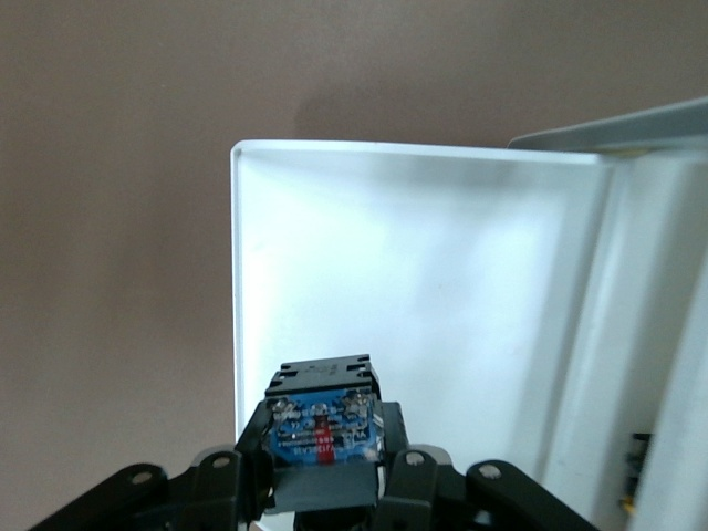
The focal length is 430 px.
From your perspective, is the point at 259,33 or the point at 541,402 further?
the point at 259,33

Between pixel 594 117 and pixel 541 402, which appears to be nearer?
pixel 541 402

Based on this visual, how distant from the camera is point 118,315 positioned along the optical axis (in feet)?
1.219

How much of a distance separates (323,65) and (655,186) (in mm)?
237

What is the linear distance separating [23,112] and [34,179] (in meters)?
0.052

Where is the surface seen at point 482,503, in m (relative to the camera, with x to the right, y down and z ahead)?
(0.030, 0.057, 0.102)

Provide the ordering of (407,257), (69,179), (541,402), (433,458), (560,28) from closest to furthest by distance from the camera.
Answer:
(433,458) < (407,257) < (541,402) < (560,28) < (69,179)

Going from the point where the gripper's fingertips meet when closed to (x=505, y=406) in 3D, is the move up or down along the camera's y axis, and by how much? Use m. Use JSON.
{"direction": "down", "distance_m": 0.039}

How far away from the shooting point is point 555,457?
298 mm

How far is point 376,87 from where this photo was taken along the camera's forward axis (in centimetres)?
32.8

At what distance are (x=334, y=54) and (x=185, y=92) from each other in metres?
0.119

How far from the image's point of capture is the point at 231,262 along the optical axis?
36.0 centimetres

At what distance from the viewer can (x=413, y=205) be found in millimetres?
268

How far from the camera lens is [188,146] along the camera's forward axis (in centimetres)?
33.9

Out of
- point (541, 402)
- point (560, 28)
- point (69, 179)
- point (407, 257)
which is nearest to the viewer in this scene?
point (407, 257)

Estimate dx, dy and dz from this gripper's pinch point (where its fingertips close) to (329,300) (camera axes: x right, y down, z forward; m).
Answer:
(-0.007, -0.038, 0.120)

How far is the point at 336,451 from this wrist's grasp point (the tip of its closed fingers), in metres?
0.038

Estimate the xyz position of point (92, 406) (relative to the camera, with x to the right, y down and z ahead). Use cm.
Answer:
(-24.4, 12.9, 39.1)

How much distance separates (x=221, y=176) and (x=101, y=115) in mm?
103

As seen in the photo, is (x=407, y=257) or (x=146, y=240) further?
(x=146, y=240)

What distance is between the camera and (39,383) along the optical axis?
0.386m

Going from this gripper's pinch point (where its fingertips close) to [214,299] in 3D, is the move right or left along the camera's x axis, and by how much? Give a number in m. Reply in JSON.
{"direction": "left", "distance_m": 0.111}

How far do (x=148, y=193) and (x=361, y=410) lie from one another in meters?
0.296

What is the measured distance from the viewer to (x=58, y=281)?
0.365m

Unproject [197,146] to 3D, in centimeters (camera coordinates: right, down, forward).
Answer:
(-12.7, -9.6, 33.9)

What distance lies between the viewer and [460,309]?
0.931 feet

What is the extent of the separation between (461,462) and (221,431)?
8.59 inches
